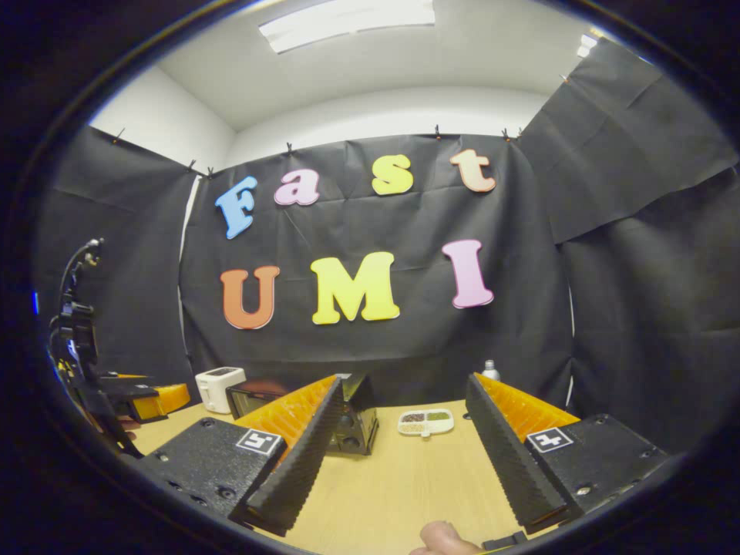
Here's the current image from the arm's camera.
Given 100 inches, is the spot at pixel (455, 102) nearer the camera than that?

yes

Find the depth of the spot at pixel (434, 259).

roughly 39 inches

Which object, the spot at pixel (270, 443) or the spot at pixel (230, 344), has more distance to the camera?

the spot at pixel (230, 344)

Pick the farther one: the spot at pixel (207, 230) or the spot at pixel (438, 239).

the spot at pixel (207, 230)

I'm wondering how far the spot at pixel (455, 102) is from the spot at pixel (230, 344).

roughly 91 inches

